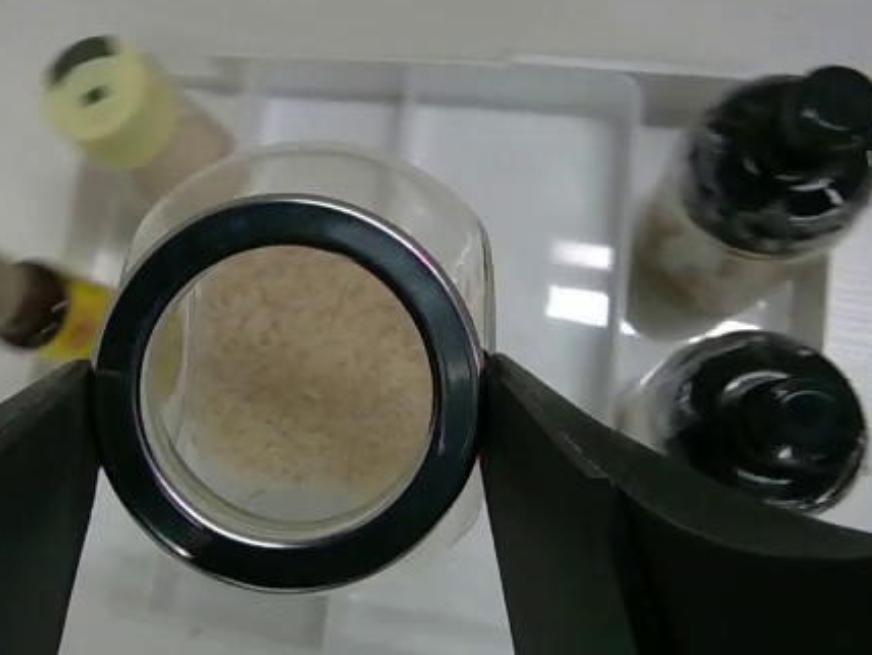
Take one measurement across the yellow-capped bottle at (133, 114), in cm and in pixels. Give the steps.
Physical span: about 4.6 cm
Edge pixels: (92, 160), (168, 77)
Span in the image = sqrt((168 - 92)^2 + (160 - 77)^2) = 113 px
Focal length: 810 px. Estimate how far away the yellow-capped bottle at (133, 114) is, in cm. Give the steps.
Depth = focal length * physical span / span in the image = 810 * 4.6 / 113 = 33.0 cm
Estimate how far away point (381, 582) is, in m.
0.349
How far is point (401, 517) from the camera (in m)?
0.134
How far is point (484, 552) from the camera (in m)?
0.345
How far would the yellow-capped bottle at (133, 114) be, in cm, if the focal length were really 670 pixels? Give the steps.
Depth = focal length * physical span / span in the image = 670 * 4.6 / 113 = 27.3 cm
